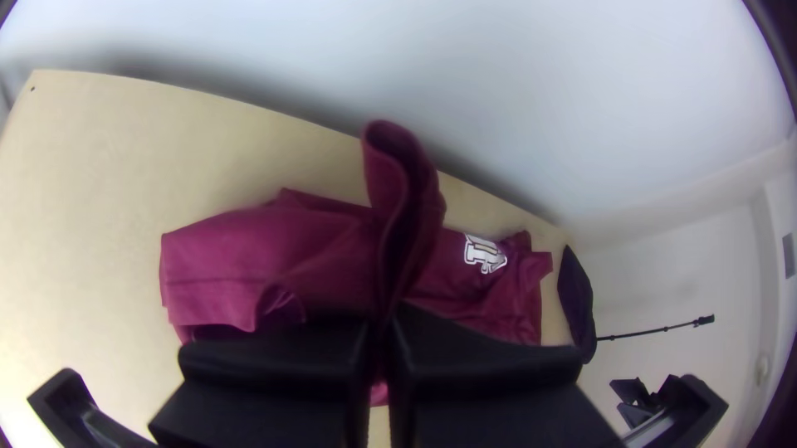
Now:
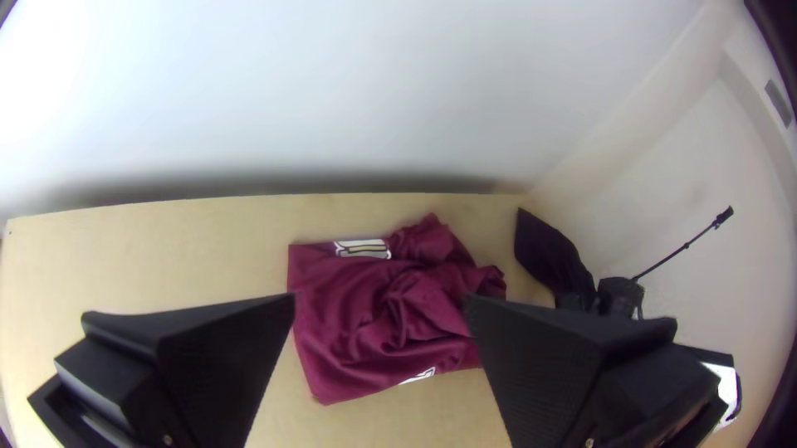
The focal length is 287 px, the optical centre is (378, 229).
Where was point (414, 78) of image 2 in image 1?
[564, 112]
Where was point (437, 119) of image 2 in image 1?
[551, 149]
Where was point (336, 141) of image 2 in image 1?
[470, 128]
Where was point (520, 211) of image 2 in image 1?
[567, 249]
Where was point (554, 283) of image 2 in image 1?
[574, 323]
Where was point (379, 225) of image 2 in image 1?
[491, 227]
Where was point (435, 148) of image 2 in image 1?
[531, 168]
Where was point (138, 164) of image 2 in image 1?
[252, 56]
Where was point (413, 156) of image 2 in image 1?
[511, 167]
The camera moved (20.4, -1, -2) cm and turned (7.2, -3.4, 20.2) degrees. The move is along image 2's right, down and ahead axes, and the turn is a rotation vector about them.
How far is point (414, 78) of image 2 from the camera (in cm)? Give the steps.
Match in image 1: (564, 112)
Lens distortion: too large to triangulate
Depth by eye ≈ 42.1 cm
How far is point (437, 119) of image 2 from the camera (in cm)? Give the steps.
Match in image 1: (551, 149)
Lens distortion: too large to triangulate
Depth by eye ≈ 52.6 cm
